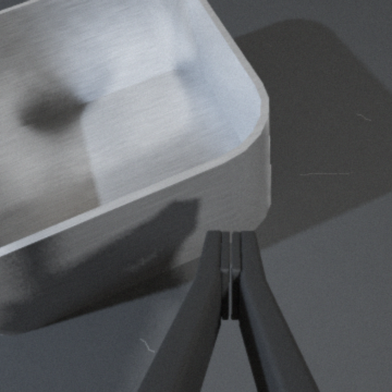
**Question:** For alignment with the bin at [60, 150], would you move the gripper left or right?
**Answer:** Left, judging by the image.

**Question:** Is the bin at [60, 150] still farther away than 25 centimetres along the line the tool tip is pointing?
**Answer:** No.

